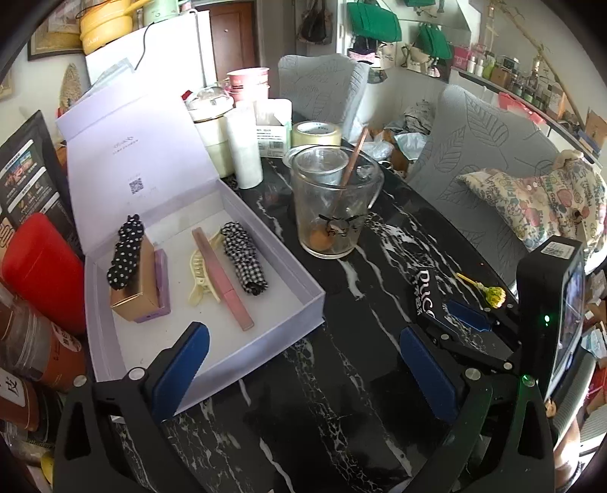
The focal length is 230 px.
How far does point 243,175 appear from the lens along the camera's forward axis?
1.157 ft

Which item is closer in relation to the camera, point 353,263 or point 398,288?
point 398,288

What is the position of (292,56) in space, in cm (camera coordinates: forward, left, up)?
(60.6, 3.6, 72.0)

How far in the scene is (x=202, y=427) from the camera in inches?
6.19

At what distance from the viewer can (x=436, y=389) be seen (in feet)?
0.221

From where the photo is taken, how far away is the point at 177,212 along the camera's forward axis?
281 mm

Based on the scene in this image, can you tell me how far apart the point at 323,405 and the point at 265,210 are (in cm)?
26.5

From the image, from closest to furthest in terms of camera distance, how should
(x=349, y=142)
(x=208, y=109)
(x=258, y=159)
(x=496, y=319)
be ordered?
(x=496, y=319)
(x=208, y=109)
(x=258, y=159)
(x=349, y=142)

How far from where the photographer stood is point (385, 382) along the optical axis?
0.186 m

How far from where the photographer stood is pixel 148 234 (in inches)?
10.54

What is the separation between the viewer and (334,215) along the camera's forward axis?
212 millimetres

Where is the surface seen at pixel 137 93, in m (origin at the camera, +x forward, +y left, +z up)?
(0.242, 0.277, 0.274)

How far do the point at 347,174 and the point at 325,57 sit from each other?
64.1 centimetres

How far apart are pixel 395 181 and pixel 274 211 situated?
0.230m

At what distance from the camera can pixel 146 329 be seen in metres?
0.212

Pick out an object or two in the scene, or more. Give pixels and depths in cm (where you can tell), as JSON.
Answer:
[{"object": "glass mug", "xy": [330, 205]}, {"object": "black marble table", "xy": [342, 436], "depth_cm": 15.6}, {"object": "dotted hair tie", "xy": [127, 250]}, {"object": "pink stick", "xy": [222, 277], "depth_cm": 23.1}, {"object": "tan box", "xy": [135, 283], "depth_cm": 18.8}, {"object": "checked scrunchie", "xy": [243, 262], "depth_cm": 24.6}]

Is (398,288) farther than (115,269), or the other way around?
(398,288)

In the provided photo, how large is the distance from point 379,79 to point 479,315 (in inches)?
85.47
